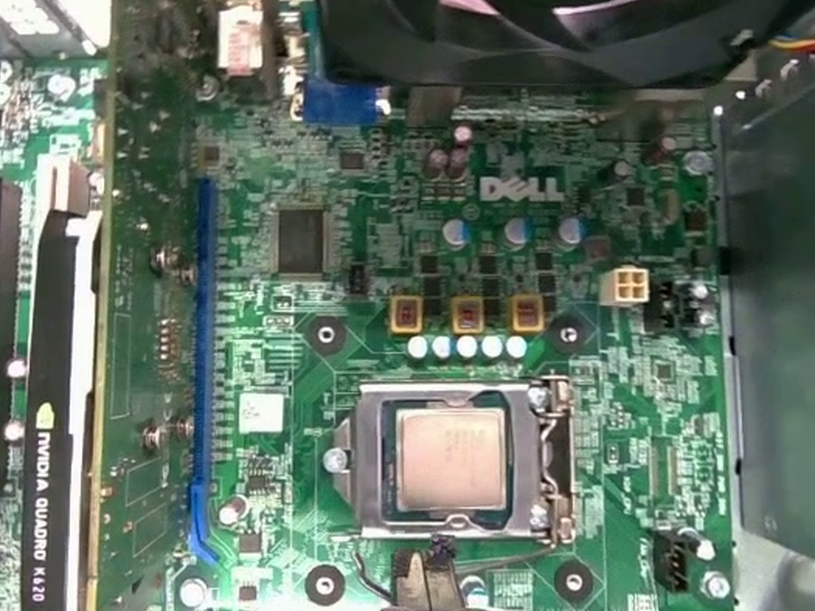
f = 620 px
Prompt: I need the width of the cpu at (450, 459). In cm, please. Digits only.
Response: 3.2

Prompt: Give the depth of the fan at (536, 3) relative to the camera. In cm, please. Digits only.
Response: 11.5

